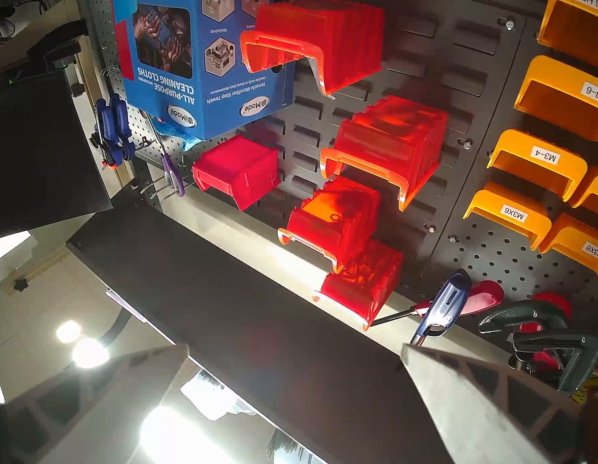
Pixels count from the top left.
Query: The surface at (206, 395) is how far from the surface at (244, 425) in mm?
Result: 1292 mm
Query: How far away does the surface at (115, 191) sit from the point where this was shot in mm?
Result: 1169 mm
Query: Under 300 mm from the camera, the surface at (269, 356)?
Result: nope
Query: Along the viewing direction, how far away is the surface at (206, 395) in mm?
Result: 689 mm
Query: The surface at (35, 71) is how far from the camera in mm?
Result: 686 mm
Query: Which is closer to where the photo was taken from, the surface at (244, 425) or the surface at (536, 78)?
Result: the surface at (536, 78)
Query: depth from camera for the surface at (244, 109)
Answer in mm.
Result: 445 mm
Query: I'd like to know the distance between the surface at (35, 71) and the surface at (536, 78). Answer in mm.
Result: 973 mm
